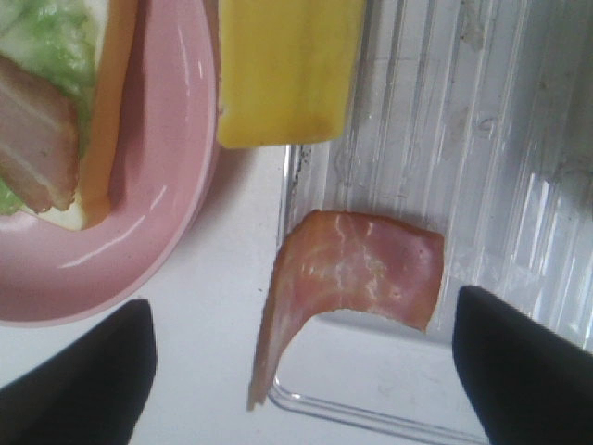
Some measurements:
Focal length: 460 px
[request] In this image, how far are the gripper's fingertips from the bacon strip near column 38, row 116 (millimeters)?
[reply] 124 mm
